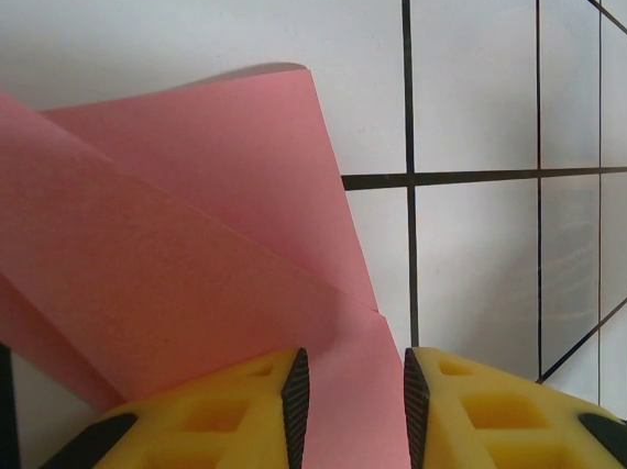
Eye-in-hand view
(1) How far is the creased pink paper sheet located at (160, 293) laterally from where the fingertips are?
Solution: 0.035 m to the left
